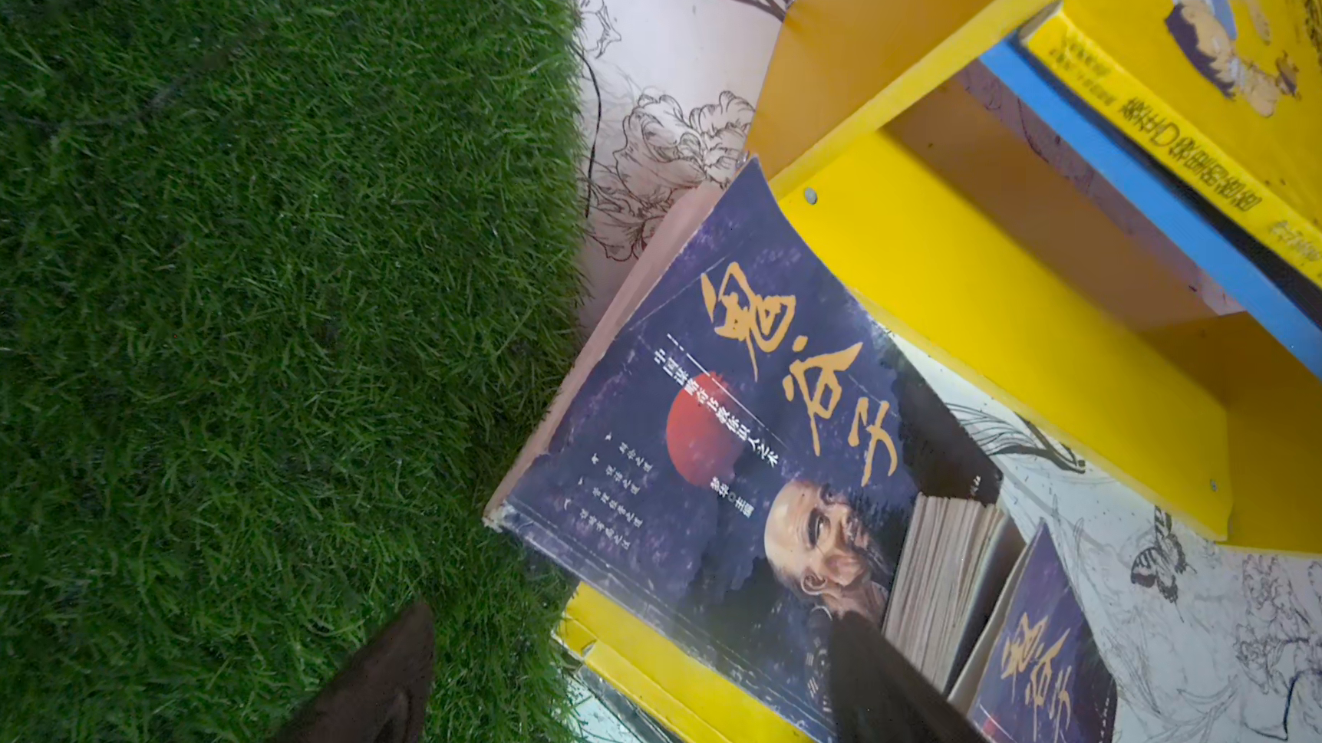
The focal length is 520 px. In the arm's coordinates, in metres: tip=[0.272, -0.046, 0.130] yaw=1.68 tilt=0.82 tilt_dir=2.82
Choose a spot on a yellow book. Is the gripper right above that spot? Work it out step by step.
Yellow book: pixel (1202, 38)
Spot straight below the gripper: (516, 576)
Gap right in the image ≈ 0.187 m
Gap up in the image ≈ 0.157 m
Image right, in the arm's axes = (cos(yaw), sin(yaw)) = (cos(1.68), sin(1.68)) = (-0.109, 0.994)
Image up, in the arm's axes = (-sin(yaw), cos(yaw)) = (-0.994, -0.109)
Move = gap right · image right + gap up · image up = 0.187 · (-0.109, 0.994) + 0.157 · (-0.994, -0.109) = (-0.176, 0.169) m
New position = tip + move = (0.272, -0.046) + (-0.176, 0.169) = (0.096, 0.123) m
Length of the move = √((-0.176)² + 0.169²) = 0.244 m
Lined up (within 0.02 m)? 0.244 ≥ 0.02, so no
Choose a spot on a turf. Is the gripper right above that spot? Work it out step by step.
Turf: pixel (251, 140)
Spot straight below the gripper: (516, 576)
Gap right in the image ≈ -0.095 m
Gap up in the image ≈ 0.135 m
Image right, in the arm's axes = (cos(yaw), sin(yaw)) = (cos(1.68), sin(1.68)) = (-0.109, 0.994)
Image up, in the arm's axes = (-sin(yaw), cos(yaw)) = (-0.994, -0.109)
Move = gap right · image right + gap up · image up = -0.095 · (-0.109, 0.994) + 0.135 · (-0.994, -0.109) = (-0.124, -0.109) m
New position = tip + move = (0.272, -0.046) + (-0.124, -0.109) = (0.148, -0.155) m
Length of the move = √((-0.124)² + (-0.109)²) = 0.165 m
Lined up (within 0.02 m)? 0.165 ≥ 0.02, so no
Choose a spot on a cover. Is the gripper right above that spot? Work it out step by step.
Cover: pixel (752, 441)
Spot straight below the gripper: (516, 576)
Gap right in the image ≈ 0.086 m
Gap up in the image ≈ 0.042 m
Image right, in the arm's axes = (cos(yaw), sin(yaw)) = (cos(1.68), sin(1.68)) = (-0.109, 0.994)
Image up, in the arm's axes = (-sin(yaw), cos(yaw)) = (-0.994, -0.109)
Move = gap right · image right + gap up · image up = 0.086 · (-0.109, 0.994) + 0.042 · (-0.994, -0.109) = (-0.051, 0.081) m
New position = tip + move = (0.272, -0.046) + (-0.051, 0.081) = (0.221, 0.035) m
Length of the move = √((-0.051)² + 0.081²) = 0.096 m
Lined up (within 0.02 m)? 0.096 ≥ 0.02, so no
